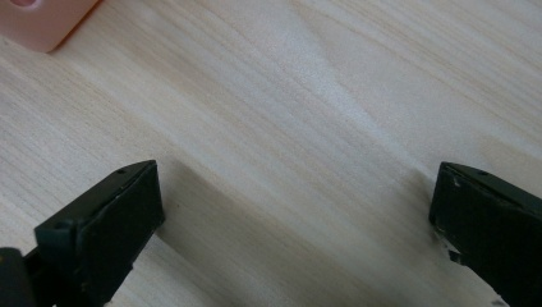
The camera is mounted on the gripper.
Length of the straight line joining the spot at 537,168 and the basket at pixel 41,22 (m)? Digits only.
Answer: 0.179
For this image, is the spot at 474,193 less than 0.15 meters away from the camera? Return a boolean.
Answer: true
Depth estimate for the basket at pixel 41,22, please. (Unit: m) Digits only.
Answer: 0.092
Give the depth of the spot at 362,100 relative to the camera. (Unit: m) Digits only.
Answer: 0.103
Work out how far the spot at 537,168 is from the camera's viewpoint. (Unit: m) Digits only.
Answer: 0.099
Estimate, in the real 3D scene, the distance from the spot at 269,270 to the spot at 209,85. (Unit: m) Digits only.
Answer: 0.070
How far from the camera would you say the spot at 201,62 is (m)? Digits only.
Answer: 0.105
